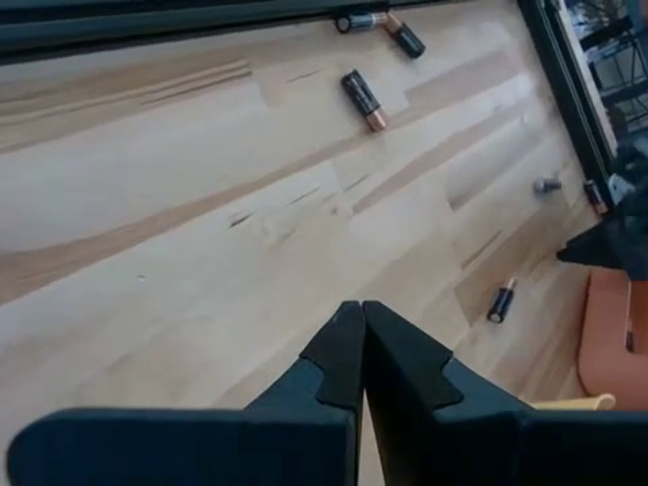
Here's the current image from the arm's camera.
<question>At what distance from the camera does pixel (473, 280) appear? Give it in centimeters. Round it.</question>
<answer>Close to 39 cm.</answer>
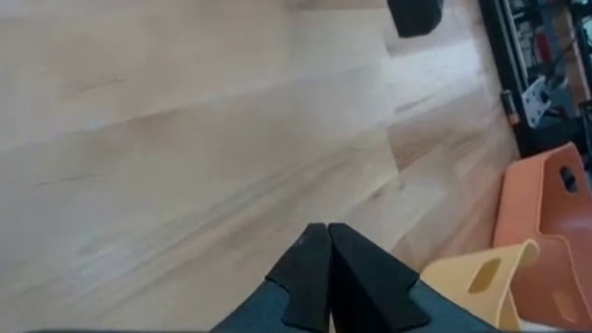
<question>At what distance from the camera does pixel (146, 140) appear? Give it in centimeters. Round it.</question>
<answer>Close to 19 cm.</answer>
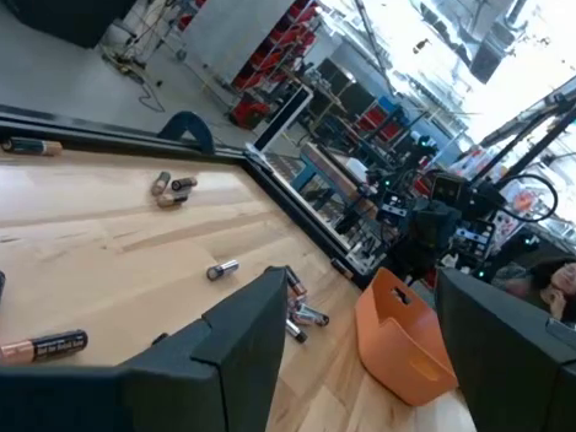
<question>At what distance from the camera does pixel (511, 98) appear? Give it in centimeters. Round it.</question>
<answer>Close to 402 cm.</answer>
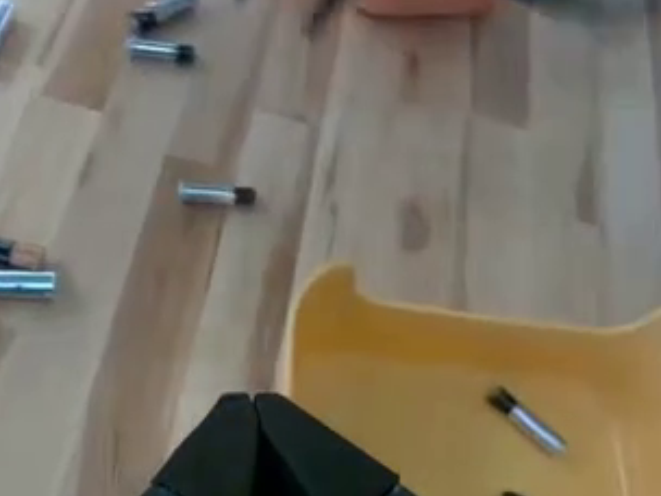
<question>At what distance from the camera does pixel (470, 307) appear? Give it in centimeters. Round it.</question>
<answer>Close to 41 cm.</answer>
